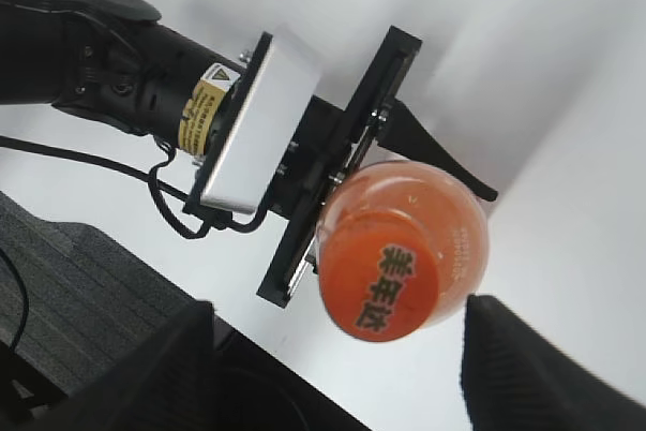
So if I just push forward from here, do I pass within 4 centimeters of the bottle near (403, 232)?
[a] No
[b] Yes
b
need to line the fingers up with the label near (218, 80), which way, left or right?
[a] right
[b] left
b
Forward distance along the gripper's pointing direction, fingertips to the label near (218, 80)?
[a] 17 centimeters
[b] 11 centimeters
a
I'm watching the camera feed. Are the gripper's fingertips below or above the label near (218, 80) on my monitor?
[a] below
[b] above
a
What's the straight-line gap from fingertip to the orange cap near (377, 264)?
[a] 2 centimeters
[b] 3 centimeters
a
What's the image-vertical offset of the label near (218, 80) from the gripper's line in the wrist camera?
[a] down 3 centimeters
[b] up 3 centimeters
b
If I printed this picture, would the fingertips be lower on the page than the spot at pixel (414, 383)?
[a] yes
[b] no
b
